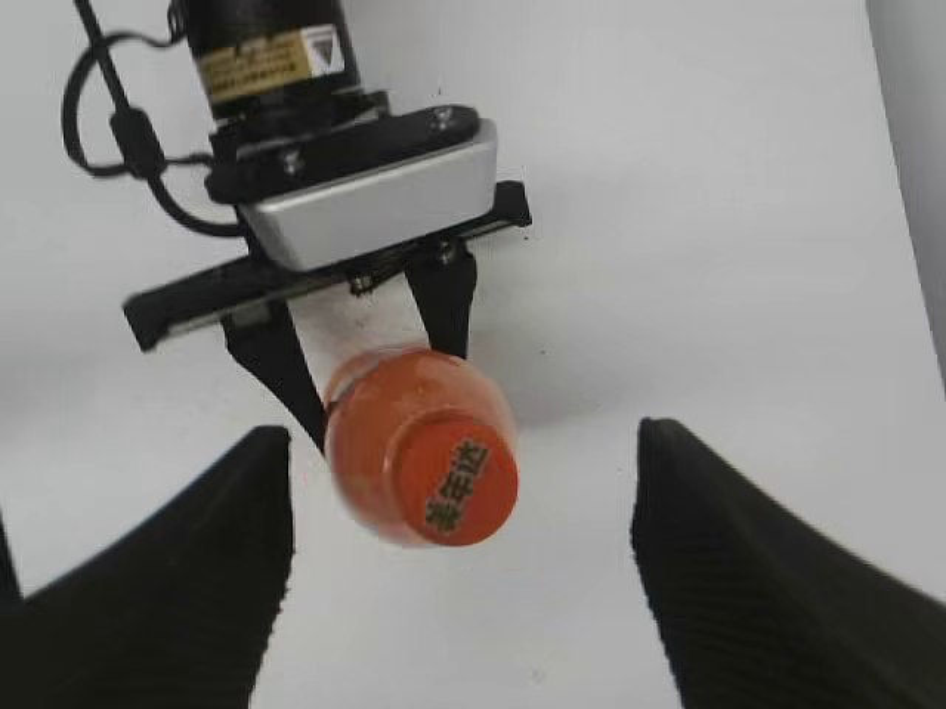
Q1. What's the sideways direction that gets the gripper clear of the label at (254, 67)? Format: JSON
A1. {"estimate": "right"}

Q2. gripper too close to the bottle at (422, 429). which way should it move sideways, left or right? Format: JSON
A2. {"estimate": "right"}

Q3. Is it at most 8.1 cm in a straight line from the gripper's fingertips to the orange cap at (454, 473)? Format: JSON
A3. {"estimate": true}

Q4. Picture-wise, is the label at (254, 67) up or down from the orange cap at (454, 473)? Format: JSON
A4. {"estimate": "up"}

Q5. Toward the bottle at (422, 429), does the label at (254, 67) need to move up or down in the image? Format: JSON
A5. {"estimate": "down"}

